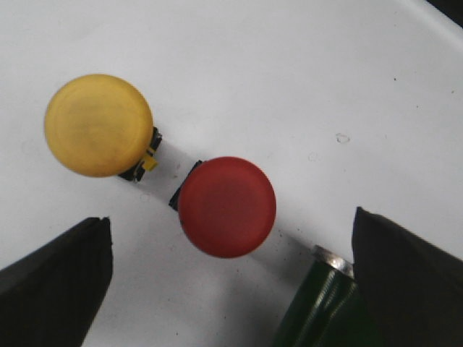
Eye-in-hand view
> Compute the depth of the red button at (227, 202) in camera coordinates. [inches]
5.4 inches.
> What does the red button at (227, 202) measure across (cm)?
3.8 centimetres.
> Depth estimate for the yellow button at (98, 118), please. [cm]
13.2 centimetres.
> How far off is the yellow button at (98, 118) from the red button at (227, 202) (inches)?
2.3 inches.
